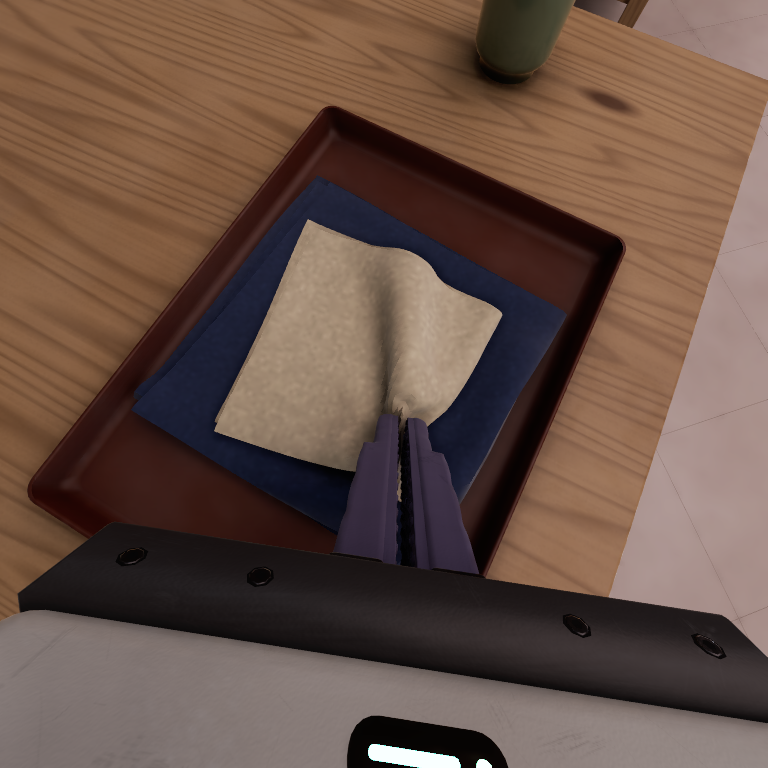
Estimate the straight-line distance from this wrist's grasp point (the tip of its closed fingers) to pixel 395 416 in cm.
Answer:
1.3

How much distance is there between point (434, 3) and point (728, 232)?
1.33 meters

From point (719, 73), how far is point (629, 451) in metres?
0.35

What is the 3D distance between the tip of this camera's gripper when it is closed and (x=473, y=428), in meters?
0.04

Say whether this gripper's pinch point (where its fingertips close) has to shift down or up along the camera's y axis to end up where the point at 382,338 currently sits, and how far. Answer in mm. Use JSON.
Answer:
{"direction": "up", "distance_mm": 59}

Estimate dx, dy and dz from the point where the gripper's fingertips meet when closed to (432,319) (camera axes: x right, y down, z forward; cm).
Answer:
(2.1, -7.1, 1.7)

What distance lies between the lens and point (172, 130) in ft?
0.91

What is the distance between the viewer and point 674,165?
0.28 metres

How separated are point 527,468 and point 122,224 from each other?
32.1cm

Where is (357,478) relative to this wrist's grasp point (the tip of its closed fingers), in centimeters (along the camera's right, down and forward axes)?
(-1.9, 0.4, -8.0)

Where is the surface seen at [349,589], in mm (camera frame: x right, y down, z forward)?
(-6, 38, 65)

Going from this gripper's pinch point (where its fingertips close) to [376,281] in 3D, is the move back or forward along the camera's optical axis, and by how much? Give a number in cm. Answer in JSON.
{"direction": "forward", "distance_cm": 2.5}

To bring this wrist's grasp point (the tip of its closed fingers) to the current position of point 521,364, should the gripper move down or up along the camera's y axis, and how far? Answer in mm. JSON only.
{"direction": "up", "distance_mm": 42}

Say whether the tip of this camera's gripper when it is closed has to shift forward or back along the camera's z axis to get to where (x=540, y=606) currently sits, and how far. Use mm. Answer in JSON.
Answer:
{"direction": "back", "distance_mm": 138}

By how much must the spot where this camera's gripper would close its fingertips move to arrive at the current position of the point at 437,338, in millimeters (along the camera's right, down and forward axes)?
(24, -59, 17)

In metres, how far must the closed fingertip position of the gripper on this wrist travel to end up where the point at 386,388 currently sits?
0.03

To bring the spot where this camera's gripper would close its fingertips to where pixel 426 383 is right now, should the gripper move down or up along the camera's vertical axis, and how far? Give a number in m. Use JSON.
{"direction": "up", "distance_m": 0.030}

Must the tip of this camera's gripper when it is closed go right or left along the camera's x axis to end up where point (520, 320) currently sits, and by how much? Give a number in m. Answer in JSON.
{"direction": "right", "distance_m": 0.081}

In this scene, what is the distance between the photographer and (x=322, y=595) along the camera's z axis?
0.207 feet

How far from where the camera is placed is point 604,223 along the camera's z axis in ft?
0.88
